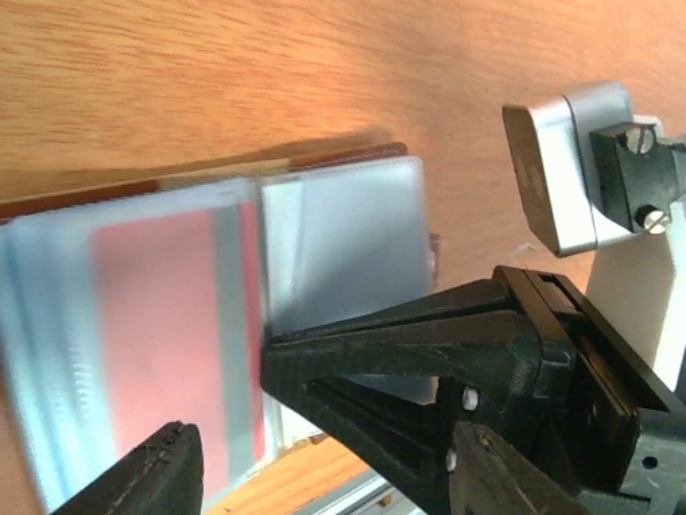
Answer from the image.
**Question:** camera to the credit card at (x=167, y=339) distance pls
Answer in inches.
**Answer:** 5.3 in

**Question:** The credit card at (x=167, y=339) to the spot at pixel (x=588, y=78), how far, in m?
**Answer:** 0.317 m

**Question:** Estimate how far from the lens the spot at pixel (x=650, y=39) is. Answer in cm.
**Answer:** 41.6 cm

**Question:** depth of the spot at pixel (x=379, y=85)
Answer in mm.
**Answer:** 197 mm

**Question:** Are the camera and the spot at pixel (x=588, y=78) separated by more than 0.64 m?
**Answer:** no

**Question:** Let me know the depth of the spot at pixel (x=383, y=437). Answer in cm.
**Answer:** 16.1 cm

